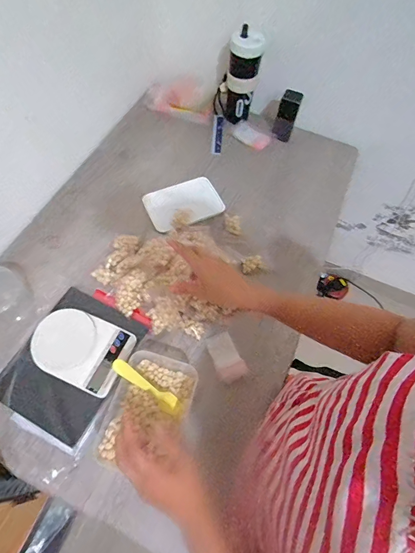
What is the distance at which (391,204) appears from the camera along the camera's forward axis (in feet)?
3.92

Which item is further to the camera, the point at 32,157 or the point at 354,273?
the point at 354,273

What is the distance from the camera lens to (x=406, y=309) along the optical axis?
60.78 inches

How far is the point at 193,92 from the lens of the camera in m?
1.00

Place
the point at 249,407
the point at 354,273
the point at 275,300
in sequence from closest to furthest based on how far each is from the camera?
the point at 249,407 → the point at 275,300 → the point at 354,273

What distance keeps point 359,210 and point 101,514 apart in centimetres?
122.3

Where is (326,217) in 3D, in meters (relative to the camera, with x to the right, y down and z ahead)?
(0.486, -0.241, 1.378)

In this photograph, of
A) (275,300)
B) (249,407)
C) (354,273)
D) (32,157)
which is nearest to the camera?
(249,407)

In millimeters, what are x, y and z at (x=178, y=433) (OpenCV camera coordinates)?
(-52, 284, 613)

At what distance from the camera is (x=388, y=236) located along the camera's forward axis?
1332mm

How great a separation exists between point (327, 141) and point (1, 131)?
89.2 cm

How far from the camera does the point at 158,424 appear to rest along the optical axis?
609mm

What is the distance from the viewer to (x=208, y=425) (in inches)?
24.99

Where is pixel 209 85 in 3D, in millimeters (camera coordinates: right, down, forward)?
(6, -553, 972)

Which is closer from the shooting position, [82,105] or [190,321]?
[190,321]

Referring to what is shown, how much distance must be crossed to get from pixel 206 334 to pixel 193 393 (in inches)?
4.86

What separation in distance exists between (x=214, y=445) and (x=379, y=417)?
0.42 metres

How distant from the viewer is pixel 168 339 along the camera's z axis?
70.2cm

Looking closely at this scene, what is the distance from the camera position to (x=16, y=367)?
643 millimetres

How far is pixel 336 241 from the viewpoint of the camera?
1.46m

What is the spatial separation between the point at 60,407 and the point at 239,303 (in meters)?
0.40

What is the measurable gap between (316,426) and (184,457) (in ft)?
1.11

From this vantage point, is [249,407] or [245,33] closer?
[249,407]
